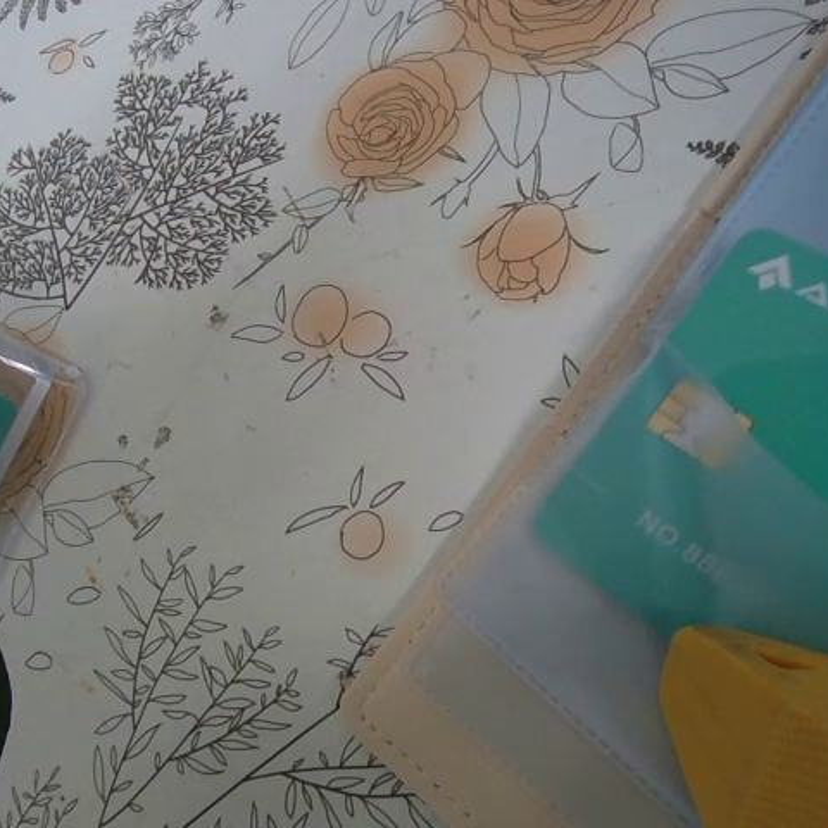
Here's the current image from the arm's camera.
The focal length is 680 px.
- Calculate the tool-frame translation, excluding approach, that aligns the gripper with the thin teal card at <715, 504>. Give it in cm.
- 5.2 cm to the right, 2.1 cm up
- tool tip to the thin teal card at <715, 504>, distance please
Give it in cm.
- 5.7 cm
